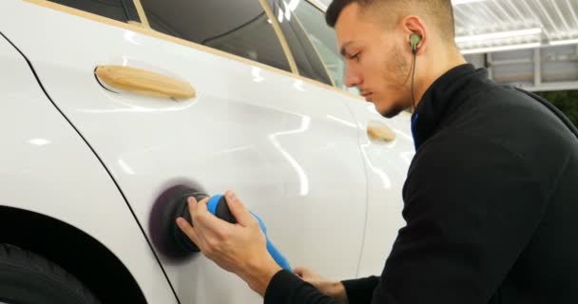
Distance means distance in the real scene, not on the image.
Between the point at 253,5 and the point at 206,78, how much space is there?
52cm

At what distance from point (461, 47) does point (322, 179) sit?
26.8 feet

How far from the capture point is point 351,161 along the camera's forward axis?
163 centimetres

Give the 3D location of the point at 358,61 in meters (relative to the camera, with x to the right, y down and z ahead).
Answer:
(0.16, -0.21, 1.26)

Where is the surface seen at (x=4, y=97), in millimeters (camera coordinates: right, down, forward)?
(-403, -77, 760)

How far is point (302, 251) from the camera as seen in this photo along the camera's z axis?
136cm

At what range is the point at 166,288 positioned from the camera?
98cm

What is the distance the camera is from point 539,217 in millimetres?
898

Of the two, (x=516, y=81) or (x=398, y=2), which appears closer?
(x=398, y=2)

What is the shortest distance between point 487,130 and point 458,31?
7.48 meters

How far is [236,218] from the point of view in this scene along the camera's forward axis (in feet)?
3.42

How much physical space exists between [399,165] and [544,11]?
20.6 feet

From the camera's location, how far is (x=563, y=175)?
3.08 ft

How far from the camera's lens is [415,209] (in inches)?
36.3

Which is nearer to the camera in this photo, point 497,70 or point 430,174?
point 430,174

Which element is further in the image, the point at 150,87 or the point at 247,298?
the point at 247,298

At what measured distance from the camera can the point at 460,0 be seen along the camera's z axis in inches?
230

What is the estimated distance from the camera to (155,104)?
1.01 metres

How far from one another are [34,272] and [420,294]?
59 cm

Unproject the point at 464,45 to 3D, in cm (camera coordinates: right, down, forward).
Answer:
(281, -172, 862)

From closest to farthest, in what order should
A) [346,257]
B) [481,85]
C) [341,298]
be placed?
[481,85]
[341,298]
[346,257]

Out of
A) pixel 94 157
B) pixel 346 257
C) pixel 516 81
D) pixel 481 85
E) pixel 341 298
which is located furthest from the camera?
pixel 516 81

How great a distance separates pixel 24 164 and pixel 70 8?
0.33m
